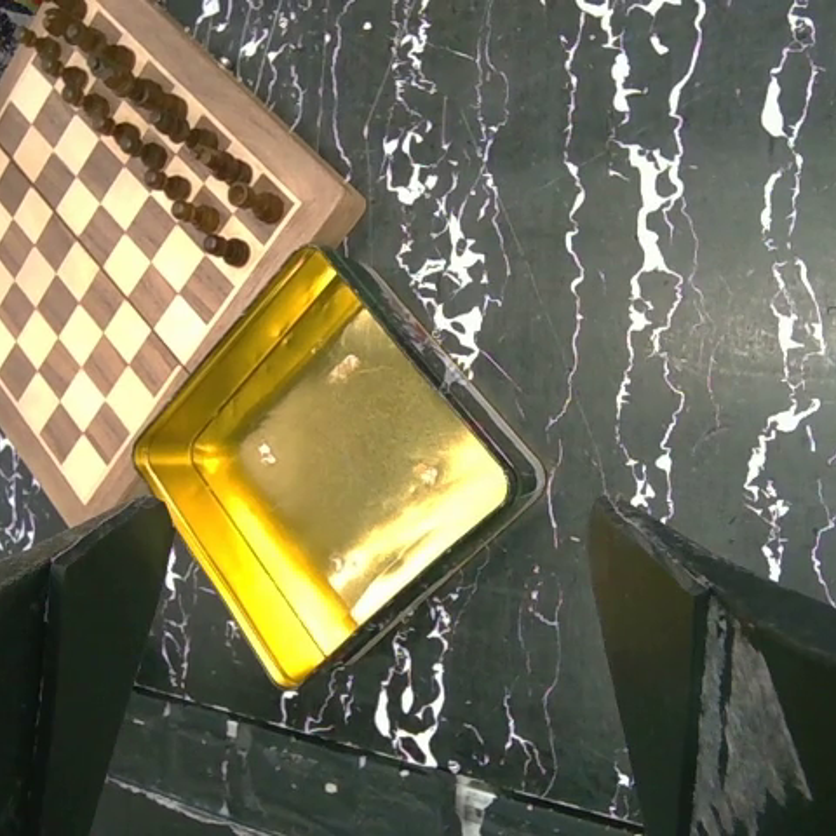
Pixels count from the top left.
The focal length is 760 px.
fingertips nearer the gold tin seen at x=337, y=469 or the board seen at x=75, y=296: the gold tin
